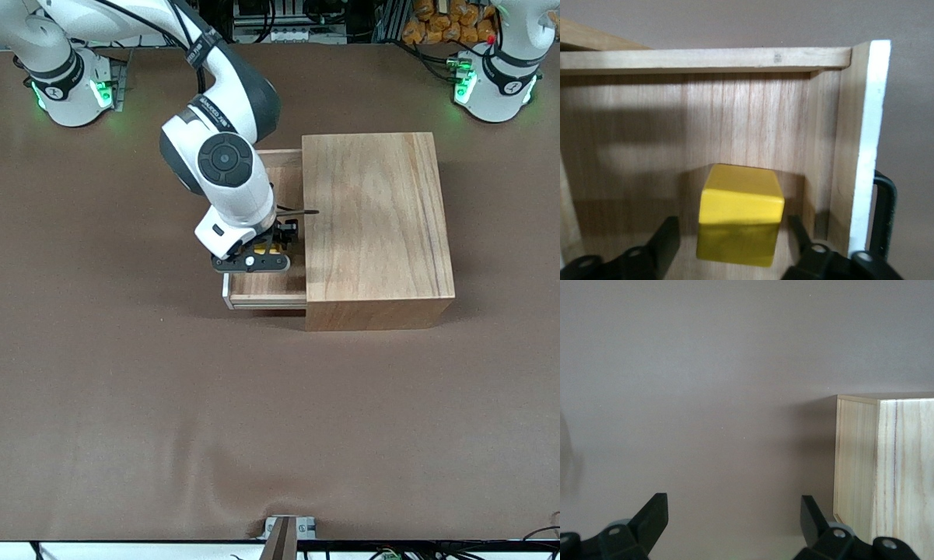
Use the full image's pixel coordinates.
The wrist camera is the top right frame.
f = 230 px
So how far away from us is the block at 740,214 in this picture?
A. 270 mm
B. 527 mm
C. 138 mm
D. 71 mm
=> C.
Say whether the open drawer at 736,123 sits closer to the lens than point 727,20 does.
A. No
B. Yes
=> B.
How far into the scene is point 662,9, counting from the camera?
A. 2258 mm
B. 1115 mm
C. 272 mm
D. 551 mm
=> C.
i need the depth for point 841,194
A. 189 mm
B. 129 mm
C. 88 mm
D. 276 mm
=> B.
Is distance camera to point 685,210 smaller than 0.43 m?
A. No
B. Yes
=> B.
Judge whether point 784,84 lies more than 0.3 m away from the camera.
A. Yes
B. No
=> B.
